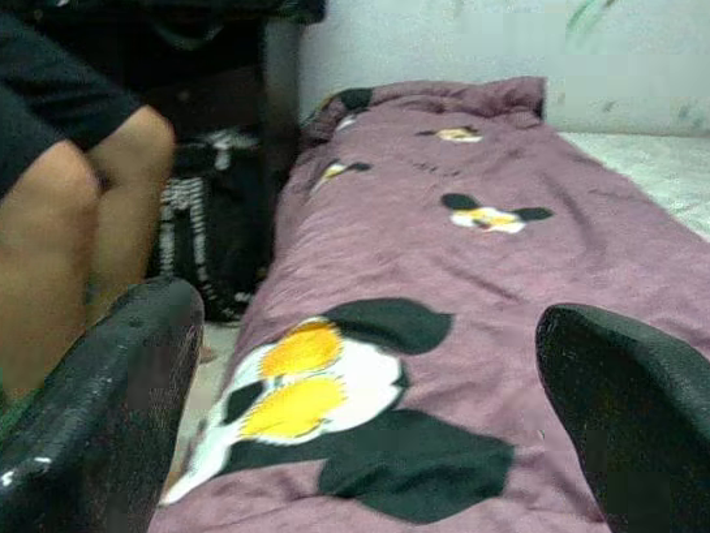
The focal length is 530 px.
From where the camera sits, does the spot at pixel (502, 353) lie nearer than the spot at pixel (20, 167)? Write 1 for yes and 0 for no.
1
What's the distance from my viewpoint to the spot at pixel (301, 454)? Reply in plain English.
About 28.1 cm from the camera.
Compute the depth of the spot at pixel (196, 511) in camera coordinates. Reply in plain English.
Close to 25.5 cm.
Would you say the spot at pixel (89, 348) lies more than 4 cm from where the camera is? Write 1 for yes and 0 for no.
1
